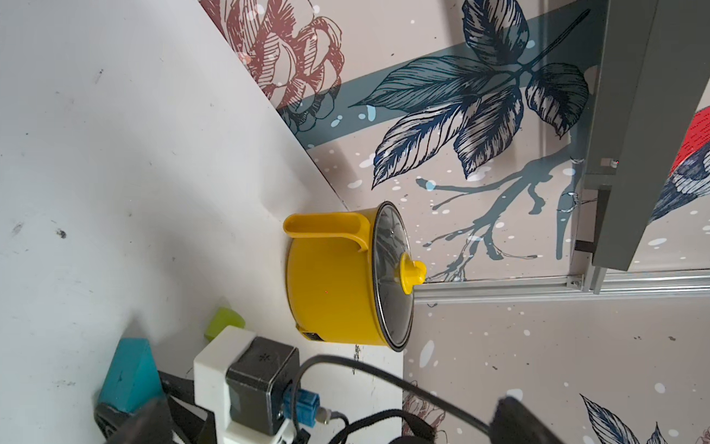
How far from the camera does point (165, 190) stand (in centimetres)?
30.0

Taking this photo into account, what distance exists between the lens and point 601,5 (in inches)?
15.33

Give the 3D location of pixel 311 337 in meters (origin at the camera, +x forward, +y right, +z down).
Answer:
(0.481, -0.058, 0.141)

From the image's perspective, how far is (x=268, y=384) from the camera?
0.561ft

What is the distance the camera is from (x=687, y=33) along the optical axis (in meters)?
0.23

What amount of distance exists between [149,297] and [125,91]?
153 mm

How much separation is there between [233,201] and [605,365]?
814mm

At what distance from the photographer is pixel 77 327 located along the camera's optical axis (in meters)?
0.23

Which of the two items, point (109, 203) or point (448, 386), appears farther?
point (448, 386)

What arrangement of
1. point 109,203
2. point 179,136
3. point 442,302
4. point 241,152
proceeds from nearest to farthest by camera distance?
point 109,203, point 179,136, point 241,152, point 442,302

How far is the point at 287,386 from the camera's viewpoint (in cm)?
18.4

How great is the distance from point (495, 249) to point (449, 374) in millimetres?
303

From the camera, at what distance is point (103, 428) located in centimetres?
22.8

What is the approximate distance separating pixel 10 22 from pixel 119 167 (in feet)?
0.33

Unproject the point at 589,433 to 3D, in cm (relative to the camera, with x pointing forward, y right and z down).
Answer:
(74.6, 44.3, 37.5)

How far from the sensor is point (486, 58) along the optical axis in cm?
44.7

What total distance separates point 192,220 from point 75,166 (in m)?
0.10

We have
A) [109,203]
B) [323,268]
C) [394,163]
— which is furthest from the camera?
[394,163]

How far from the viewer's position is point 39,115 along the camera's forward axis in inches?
8.48

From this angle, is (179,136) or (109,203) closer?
(109,203)

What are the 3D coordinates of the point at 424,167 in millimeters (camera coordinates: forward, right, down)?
(625, 114, -87)

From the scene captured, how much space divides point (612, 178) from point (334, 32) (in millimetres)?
319

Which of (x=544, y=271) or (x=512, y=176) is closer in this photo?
(x=512, y=176)
